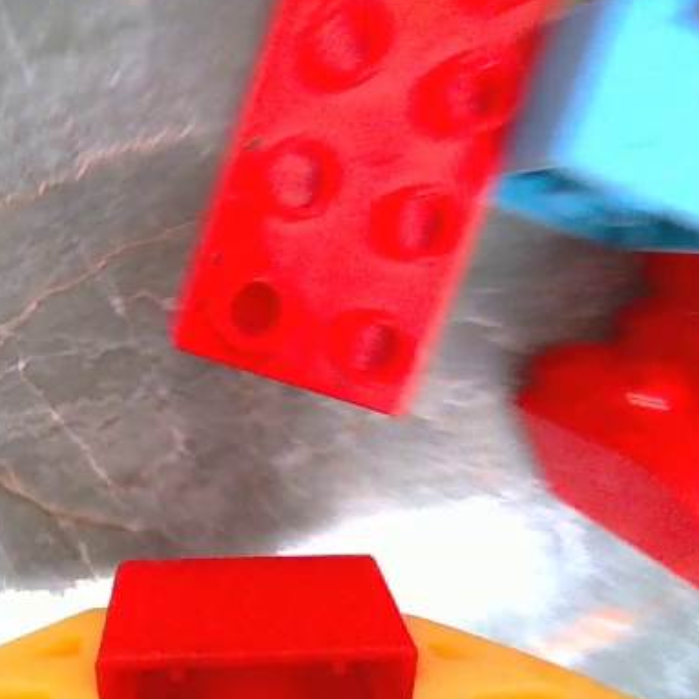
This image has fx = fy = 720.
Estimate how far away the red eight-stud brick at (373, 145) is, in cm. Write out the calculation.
True size ~ 3.2 cm
Opposite edges: (245, 103), (491, 185)
Size in the image = sqrt((491 - 245)**2 + (185 - 103)**2) = 259 px
Depth = focal length * true size / size in the image = 720 * 3.2 / 259 = 8.9 cm
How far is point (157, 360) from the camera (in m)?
0.107
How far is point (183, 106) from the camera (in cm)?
9.9
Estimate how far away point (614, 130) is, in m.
0.077
